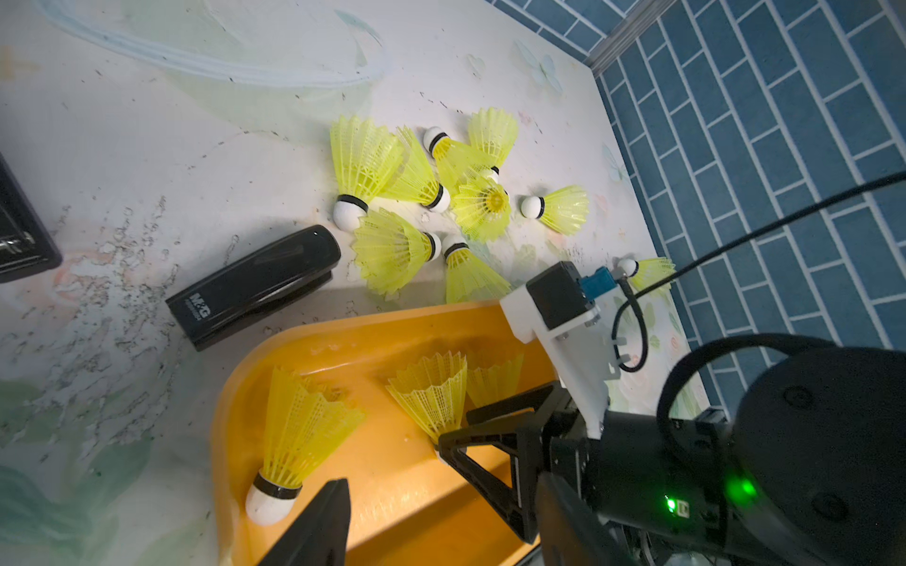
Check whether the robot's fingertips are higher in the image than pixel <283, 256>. no
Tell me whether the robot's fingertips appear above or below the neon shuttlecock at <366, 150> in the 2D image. below
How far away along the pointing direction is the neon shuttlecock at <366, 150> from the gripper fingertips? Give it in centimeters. 21.7 cm
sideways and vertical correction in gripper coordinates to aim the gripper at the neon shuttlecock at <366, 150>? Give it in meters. left 0.061 m / up 0.076 m
